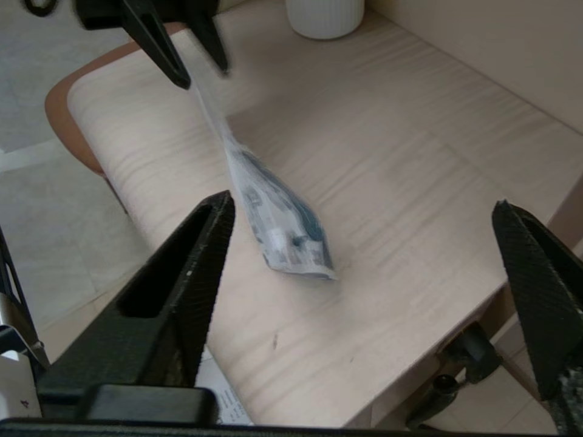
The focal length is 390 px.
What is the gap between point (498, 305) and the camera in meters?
0.279

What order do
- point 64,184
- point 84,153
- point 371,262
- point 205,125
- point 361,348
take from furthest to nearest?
point 64,184
point 84,153
point 205,125
point 371,262
point 361,348

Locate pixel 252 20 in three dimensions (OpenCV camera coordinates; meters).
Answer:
(-0.046, -0.249, 0.498)

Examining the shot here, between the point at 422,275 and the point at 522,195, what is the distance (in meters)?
0.112

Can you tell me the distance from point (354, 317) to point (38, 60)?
234.5cm

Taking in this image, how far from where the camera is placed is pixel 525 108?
34.5 cm

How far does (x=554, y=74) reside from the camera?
1.026ft

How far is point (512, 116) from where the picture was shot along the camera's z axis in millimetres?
344

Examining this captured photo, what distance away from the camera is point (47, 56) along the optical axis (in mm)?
2058

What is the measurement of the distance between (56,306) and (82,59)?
4.268 feet

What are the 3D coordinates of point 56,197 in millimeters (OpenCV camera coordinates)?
(-839, -76, 1506)

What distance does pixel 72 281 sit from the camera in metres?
1.285

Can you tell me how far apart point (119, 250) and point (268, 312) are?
1.156m

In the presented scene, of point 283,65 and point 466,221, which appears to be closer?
point 466,221

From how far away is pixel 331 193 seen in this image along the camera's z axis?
0.334 m

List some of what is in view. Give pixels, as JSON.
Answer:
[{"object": "white ribbed mug", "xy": [324, 15]}]

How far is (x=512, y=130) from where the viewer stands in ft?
1.100

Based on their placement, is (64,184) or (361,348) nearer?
(361,348)
